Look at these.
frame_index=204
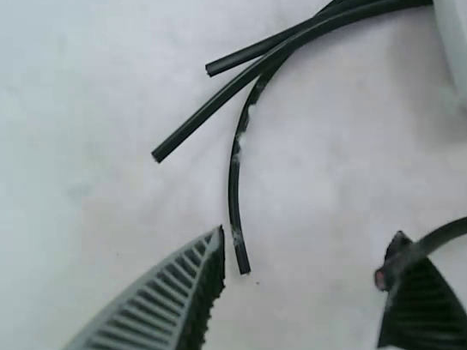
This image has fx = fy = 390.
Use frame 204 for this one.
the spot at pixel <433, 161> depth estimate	0.129 m
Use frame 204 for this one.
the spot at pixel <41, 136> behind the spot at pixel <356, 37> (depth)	0.043 m
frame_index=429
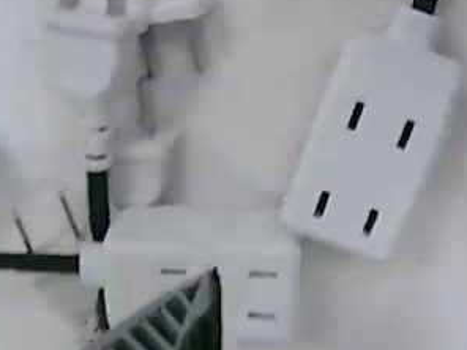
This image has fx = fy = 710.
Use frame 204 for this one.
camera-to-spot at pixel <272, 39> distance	0.140 m
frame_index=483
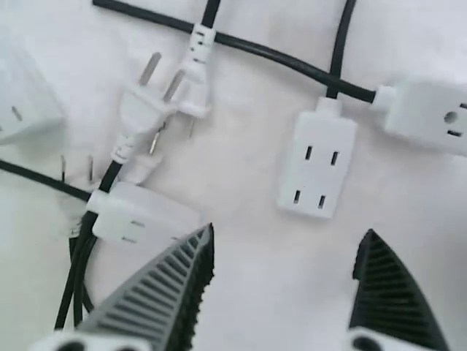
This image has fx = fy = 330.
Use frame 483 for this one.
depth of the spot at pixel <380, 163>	0.173 m
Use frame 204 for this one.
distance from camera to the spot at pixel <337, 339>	0.130 m
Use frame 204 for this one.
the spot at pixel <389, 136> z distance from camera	0.134 m
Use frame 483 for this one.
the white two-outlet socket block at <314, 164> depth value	0.169 m
